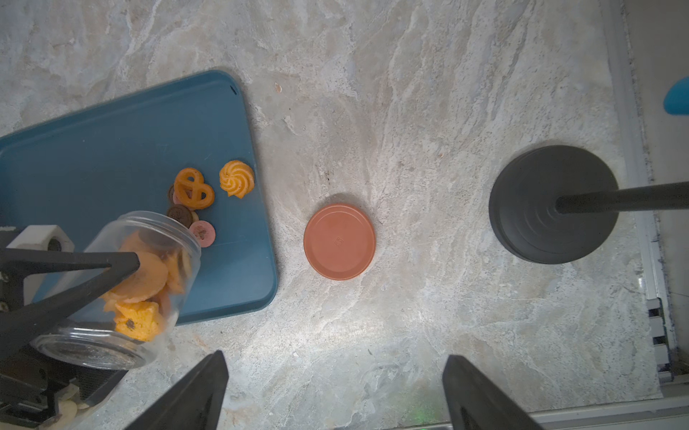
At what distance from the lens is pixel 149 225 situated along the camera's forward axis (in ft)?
0.72

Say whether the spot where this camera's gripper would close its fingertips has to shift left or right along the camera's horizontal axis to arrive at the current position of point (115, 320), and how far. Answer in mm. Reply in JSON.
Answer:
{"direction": "left", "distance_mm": 166}

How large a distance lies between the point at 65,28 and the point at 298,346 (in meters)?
0.49

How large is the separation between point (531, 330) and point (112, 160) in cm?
54.3

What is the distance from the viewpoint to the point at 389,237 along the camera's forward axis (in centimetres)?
28.2

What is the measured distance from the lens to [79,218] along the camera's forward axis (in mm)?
322

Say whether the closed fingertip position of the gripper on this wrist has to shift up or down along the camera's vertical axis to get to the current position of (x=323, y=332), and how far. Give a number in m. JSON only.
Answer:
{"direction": "down", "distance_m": 0.069}

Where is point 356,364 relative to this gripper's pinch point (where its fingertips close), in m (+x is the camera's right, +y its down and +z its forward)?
(0.027, 0.105, 0.199)

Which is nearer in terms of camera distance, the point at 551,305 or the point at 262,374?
the point at 551,305

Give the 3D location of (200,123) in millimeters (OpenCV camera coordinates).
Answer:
(-164, -120, 297)

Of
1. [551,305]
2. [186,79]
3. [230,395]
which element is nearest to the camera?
[551,305]

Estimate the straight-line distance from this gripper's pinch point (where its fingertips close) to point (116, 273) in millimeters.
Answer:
183

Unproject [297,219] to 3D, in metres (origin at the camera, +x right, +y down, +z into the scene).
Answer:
(-0.044, -0.010, 0.293)

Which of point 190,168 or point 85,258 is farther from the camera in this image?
point 190,168

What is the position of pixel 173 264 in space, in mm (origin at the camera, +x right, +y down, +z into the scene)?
(-145, 31, 218)

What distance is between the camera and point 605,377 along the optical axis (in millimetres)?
261

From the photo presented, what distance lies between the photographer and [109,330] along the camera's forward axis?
7.01 inches

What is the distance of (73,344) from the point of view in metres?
0.17

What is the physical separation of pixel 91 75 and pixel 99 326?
32.1cm

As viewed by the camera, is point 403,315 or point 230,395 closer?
point 403,315

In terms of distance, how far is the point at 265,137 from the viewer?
29.2 centimetres

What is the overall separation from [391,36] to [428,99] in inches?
3.03

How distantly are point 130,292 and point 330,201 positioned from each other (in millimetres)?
199

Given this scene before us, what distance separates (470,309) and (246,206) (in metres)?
0.29

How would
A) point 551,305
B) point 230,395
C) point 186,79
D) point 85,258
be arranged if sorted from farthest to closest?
point 230,395, point 186,79, point 551,305, point 85,258

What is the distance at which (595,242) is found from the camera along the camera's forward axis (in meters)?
0.24

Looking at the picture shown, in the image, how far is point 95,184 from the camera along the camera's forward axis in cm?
31.8
